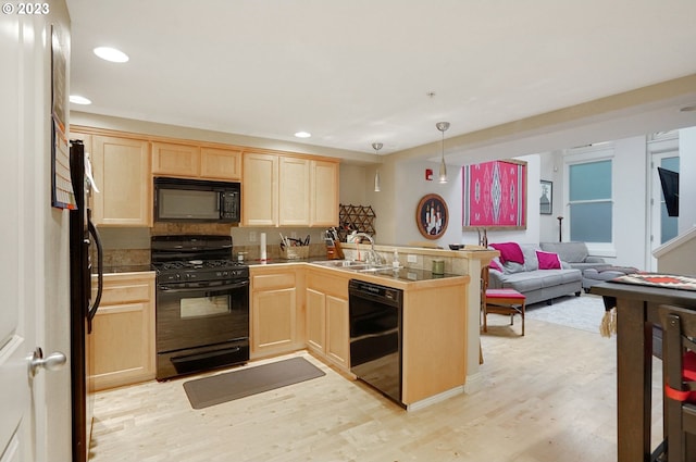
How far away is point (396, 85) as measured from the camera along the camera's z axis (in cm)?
266

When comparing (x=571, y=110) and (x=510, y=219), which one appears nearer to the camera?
(x=571, y=110)

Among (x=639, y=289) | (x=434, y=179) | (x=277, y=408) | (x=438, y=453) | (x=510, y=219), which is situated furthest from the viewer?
(x=510, y=219)

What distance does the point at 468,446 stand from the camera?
2.17 meters

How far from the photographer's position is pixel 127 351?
118 inches

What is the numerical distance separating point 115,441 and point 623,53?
3.90 m

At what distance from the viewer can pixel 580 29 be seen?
6.28 feet

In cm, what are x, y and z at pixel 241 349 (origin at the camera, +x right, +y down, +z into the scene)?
(-101, 113, 343)

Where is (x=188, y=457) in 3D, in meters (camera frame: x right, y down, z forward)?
(-0.92, 1.31, 2.08)

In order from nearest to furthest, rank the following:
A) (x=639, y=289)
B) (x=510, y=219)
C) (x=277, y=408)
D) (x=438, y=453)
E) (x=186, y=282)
(x=639, y=289) < (x=438, y=453) < (x=277, y=408) < (x=186, y=282) < (x=510, y=219)

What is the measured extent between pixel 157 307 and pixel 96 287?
1.81 feet

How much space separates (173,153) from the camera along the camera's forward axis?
11.5 feet

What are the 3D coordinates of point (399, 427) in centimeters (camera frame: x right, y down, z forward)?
(34, 130, 238)

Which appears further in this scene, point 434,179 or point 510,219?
point 510,219

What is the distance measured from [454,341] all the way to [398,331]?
1.80 ft

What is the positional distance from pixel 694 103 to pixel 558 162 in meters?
6.43

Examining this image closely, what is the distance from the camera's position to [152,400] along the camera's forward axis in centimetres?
277

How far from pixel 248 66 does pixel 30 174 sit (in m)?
1.67

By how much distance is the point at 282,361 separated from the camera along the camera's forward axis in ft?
11.7

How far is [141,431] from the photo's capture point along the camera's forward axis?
2.35 metres

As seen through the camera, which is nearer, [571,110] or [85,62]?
[85,62]

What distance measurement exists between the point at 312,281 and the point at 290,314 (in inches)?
17.2

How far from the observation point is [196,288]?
3234mm
